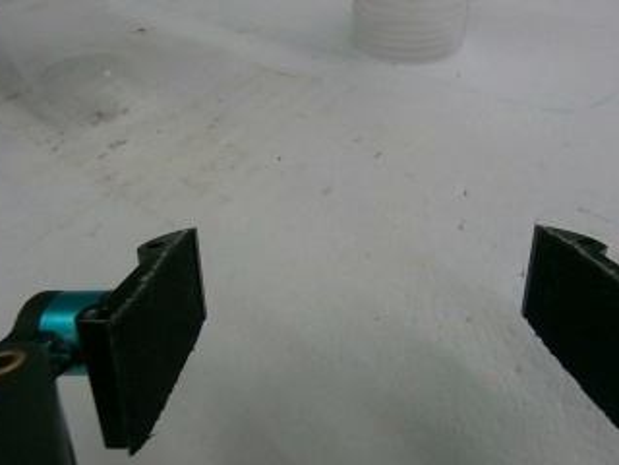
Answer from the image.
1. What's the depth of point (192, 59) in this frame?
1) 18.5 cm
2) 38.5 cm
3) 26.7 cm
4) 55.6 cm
3
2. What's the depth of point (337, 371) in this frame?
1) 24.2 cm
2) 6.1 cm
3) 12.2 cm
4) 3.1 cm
3
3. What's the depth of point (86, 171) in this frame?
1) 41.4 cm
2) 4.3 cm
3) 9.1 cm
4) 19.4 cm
4
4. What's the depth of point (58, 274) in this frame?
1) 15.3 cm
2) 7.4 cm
1
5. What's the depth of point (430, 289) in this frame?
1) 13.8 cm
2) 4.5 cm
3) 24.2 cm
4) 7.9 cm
1
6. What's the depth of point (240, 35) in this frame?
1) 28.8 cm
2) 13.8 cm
1
